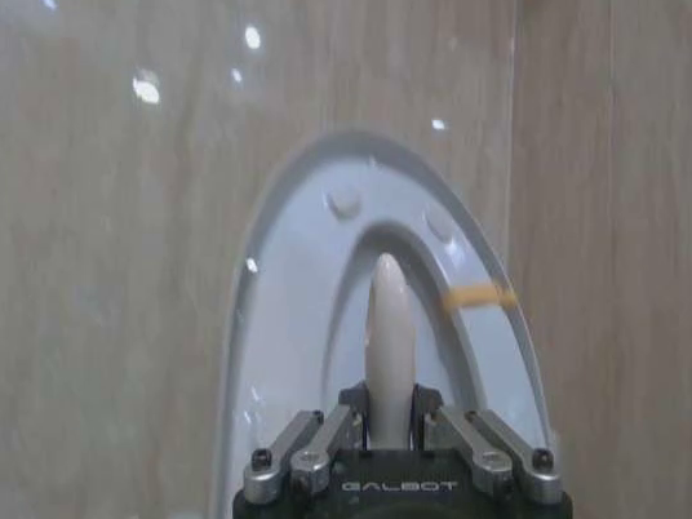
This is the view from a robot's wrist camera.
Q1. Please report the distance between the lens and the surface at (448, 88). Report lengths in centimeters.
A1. 96.8

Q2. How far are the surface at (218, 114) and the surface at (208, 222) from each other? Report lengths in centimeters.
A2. 14.3

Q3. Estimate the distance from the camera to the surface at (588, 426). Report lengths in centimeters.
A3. 77.1

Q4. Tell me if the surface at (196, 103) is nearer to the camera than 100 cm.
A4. yes

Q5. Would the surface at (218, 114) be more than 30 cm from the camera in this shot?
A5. yes

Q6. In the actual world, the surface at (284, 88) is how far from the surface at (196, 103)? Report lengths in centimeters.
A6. 15.8

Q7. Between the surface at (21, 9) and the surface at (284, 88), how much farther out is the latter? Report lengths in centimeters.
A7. 16.4

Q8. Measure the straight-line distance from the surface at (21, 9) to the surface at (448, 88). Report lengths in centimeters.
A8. 77.4

